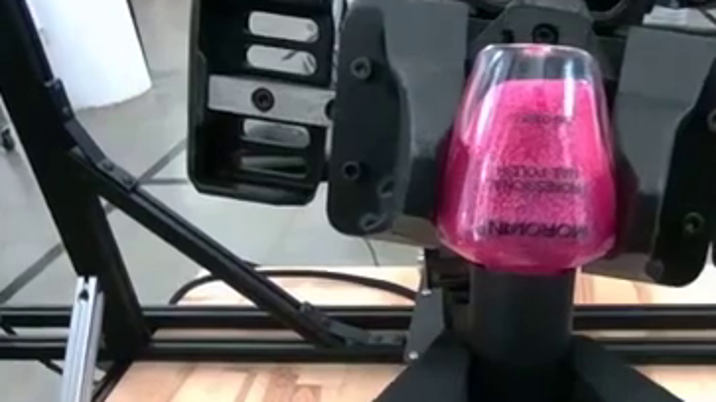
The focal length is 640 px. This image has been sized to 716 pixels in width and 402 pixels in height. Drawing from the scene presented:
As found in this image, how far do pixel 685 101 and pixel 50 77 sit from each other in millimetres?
567

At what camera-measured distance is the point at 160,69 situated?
4.96 meters

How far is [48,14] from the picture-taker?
3972 millimetres

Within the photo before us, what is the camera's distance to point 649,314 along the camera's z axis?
0.61 meters

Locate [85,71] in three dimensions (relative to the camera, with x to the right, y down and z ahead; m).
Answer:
(-1.586, -0.755, 4.138)

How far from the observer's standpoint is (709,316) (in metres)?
0.59

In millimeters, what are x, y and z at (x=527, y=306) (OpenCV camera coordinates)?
(24, 15, 86)

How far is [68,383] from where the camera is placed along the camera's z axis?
0.64 m

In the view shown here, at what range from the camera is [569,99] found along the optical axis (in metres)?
0.09

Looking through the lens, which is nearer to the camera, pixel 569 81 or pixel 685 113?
pixel 569 81

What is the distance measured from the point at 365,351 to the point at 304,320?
0.07 metres

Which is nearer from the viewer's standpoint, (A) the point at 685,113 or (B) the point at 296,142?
(A) the point at 685,113

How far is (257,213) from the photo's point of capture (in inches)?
110.88

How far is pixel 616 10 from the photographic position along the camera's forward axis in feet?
0.56

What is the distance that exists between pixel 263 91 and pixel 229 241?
2507mm

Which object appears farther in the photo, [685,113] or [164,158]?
[164,158]

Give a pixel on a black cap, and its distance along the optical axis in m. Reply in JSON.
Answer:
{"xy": [511, 357], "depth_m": 0.088}

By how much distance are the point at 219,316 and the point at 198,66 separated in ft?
1.88

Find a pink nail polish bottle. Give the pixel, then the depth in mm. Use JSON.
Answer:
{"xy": [527, 160], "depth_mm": 83}
